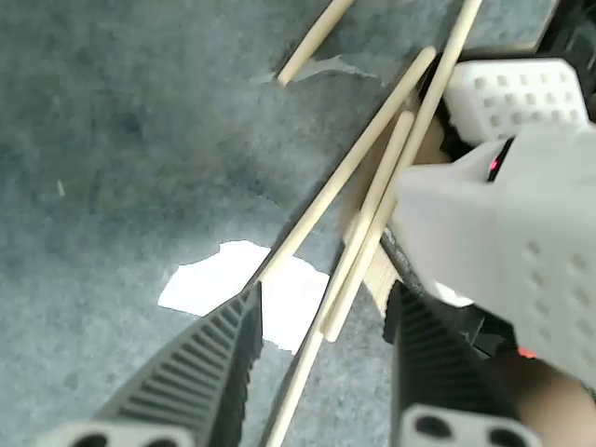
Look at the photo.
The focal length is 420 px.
the point at 116,197 camera range - 0.13 m
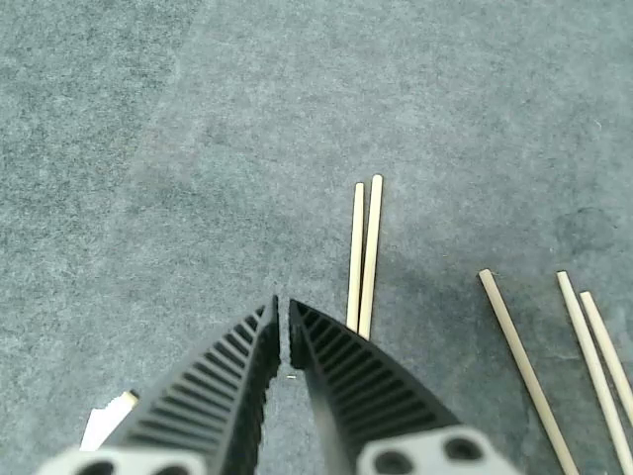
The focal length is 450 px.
the point at 582,295 camera range - 0.23 m
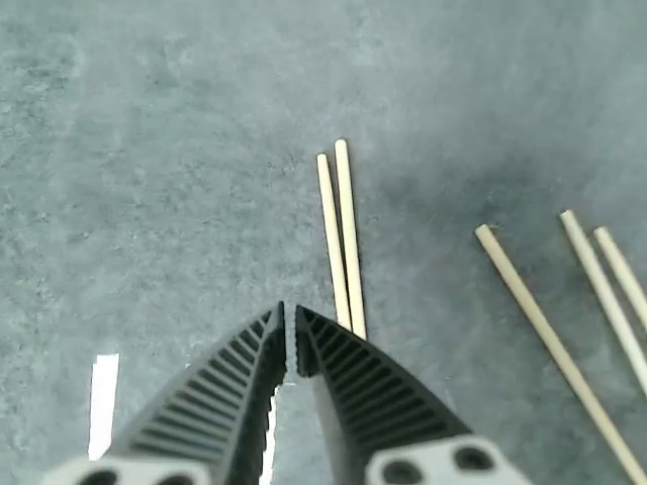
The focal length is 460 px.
the point at 438,467 camera range - 0.07 m
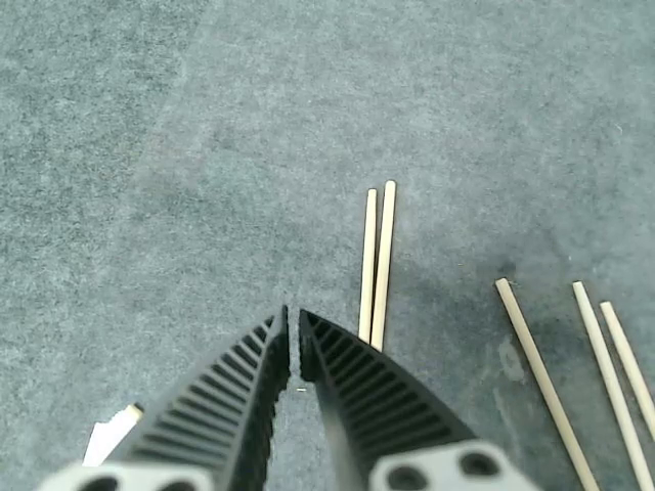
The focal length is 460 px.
the point at 544,394 camera range - 0.22 m
